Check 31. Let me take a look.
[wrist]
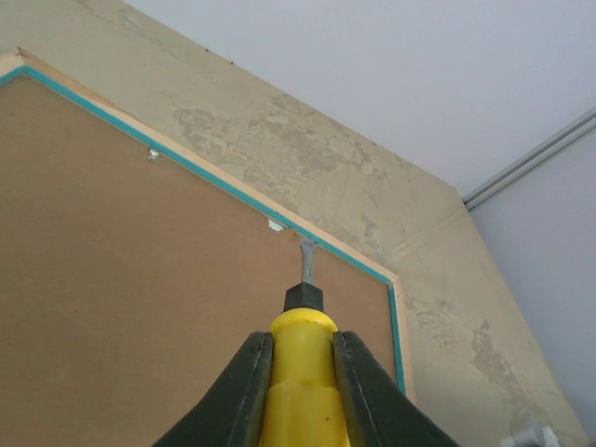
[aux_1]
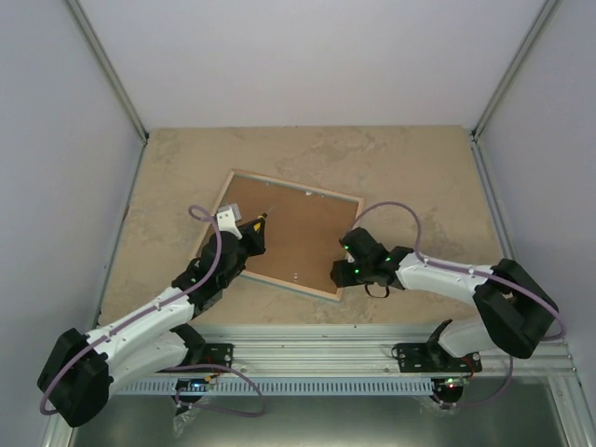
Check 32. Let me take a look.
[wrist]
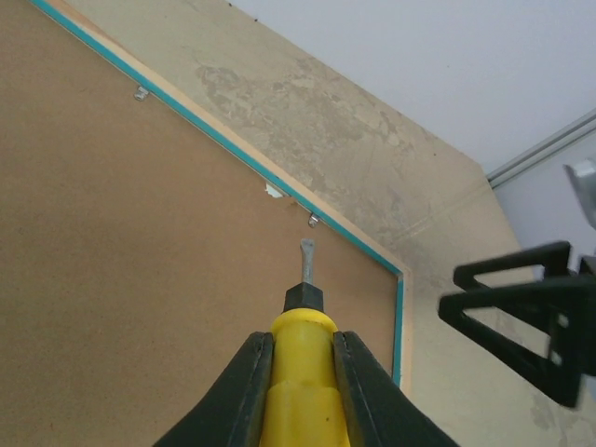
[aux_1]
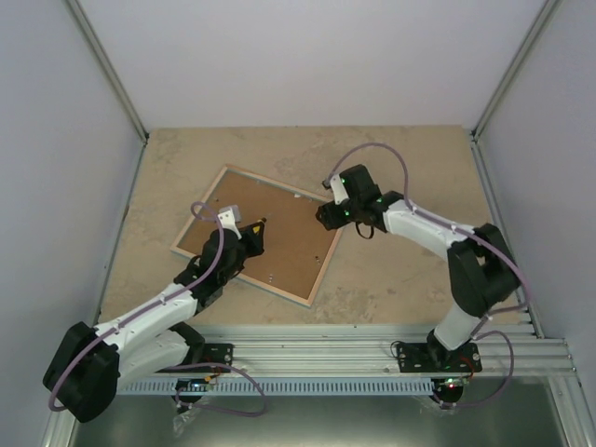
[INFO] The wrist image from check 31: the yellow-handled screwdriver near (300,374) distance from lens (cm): 8.2
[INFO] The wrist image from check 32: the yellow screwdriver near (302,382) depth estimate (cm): 8.0
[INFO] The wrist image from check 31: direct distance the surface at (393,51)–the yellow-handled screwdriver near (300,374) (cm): 57.0
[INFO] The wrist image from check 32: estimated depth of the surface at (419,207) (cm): 51.5
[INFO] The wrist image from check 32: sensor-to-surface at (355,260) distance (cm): 36.3
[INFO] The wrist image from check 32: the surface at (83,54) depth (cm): 28.4
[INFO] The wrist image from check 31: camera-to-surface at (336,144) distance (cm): 58.9
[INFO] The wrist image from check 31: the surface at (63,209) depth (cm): 25.5
